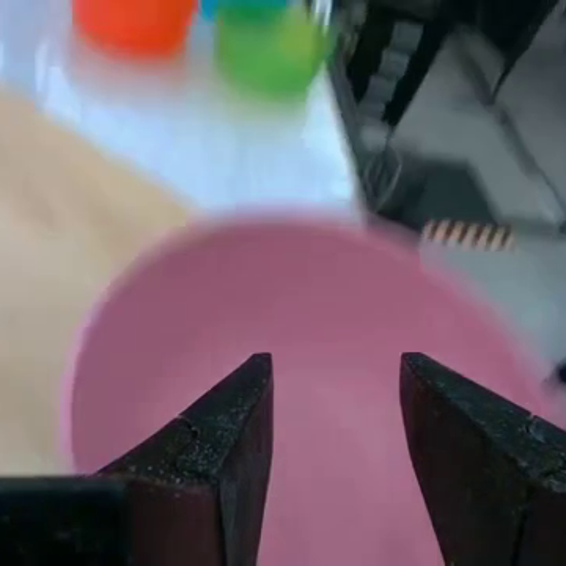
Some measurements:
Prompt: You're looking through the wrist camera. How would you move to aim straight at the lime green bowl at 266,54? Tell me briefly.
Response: Approximately 1.4 in to the left and 3.9 in up.

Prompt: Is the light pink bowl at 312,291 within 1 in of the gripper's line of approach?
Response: yep

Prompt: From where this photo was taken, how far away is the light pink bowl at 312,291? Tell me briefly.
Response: Somewhere near 8.0 in.

